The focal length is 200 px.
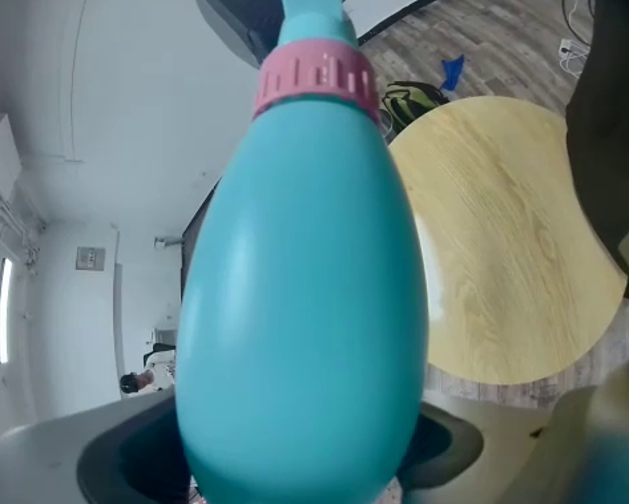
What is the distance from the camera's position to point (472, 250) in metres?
0.369

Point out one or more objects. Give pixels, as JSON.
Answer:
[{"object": "pink collar", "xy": [317, 80]}, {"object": "spray bottle", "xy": [297, 346]}]

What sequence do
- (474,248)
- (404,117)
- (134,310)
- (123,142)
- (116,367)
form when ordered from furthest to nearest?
(134,310) > (116,367) > (123,142) > (404,117) > (474,248)

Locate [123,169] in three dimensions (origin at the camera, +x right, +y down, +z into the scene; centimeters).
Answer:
(-272.2, -133.3, 210.9)

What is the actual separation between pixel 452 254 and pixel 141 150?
131.17 inches

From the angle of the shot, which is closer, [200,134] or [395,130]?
[395,130]

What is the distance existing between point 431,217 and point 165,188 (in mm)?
3731

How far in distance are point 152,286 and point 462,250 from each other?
5055mm

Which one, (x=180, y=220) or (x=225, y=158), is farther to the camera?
(x=180, y=220)

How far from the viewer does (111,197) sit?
2425 mm

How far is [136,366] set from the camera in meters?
2.674

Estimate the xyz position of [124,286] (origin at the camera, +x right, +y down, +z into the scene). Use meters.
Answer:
(-3.967, 0.610, 3.077)

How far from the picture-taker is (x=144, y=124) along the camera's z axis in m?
1.716

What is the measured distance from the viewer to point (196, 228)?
12.431 ft

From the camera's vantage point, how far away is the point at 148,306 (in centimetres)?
334.2

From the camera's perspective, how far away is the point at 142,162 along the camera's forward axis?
2175mm

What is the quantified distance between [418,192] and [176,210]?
4.193 m

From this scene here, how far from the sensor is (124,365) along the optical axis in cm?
250.9
